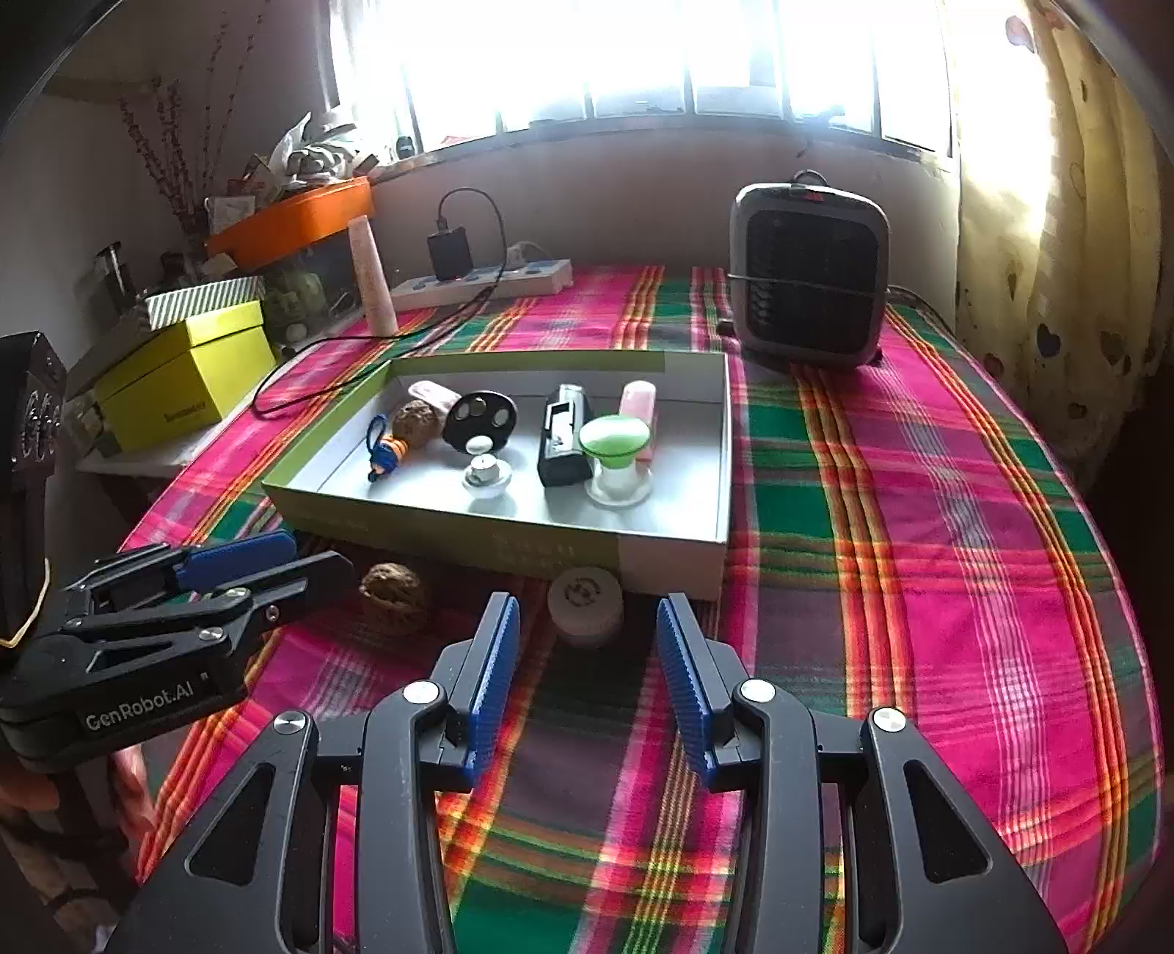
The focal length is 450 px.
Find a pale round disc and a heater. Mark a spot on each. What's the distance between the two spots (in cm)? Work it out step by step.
Pale round disc: at (587, 604), depth ≈ 15.7 cm
Heater: at (807, 278), depth ≈ 25.7 cm
Difference in the image plane ≈ 24.0 cm
Depth difference = 25.7 − 15.7 = 10.0 cm
Distance = √(difference in the image plane² + depth difference²) = √(24.0² + 10.0²) = 26.0 cm
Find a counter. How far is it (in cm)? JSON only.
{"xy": [919, 475], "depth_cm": 20.3}
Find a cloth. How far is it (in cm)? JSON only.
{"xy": [919, 514], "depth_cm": 18.4}
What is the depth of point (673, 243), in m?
0.557
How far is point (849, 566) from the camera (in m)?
0.171
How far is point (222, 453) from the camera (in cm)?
32.9
